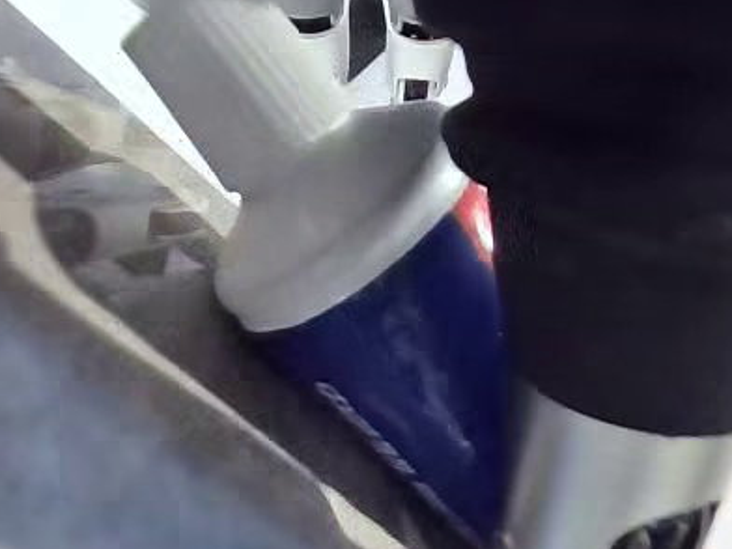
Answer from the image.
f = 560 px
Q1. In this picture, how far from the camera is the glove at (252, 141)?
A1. I don't see a glove.

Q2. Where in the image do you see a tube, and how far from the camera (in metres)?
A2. (398, 342), 0.084 m

